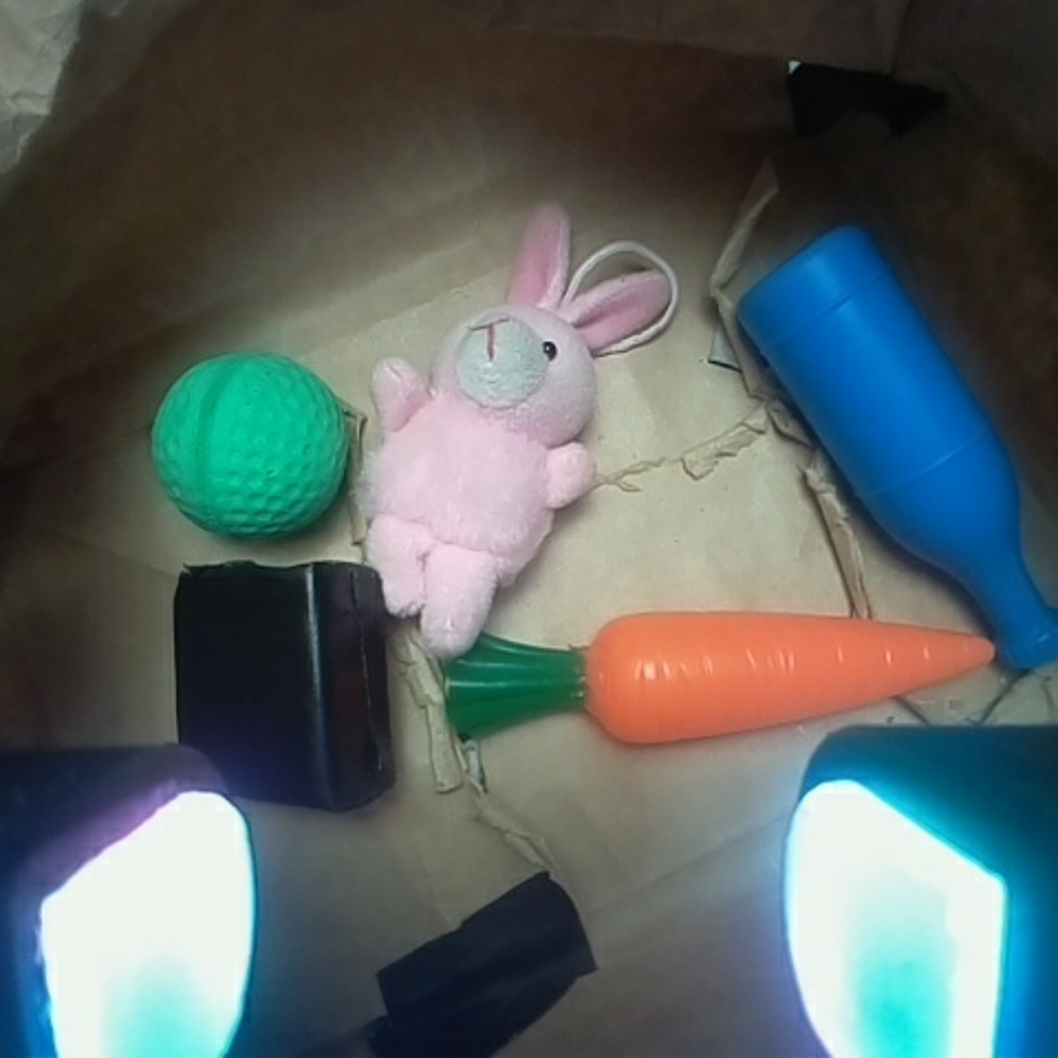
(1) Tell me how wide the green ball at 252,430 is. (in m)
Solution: 0.040m
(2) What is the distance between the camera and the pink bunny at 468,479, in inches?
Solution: 6.1in
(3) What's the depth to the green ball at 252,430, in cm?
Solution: 14.6cm
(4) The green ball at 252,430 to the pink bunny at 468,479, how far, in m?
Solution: 0.045m
